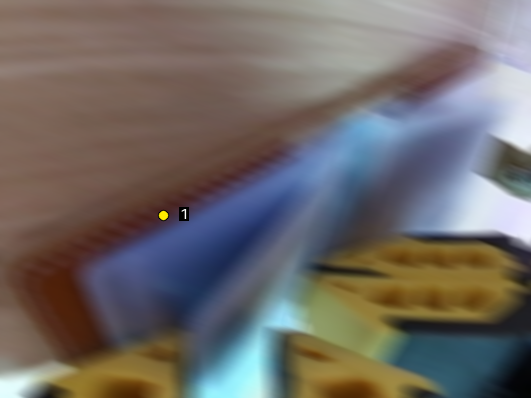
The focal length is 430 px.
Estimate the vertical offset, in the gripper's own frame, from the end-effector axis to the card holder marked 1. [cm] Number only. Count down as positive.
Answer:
-3.7
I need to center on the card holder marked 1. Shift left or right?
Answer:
left
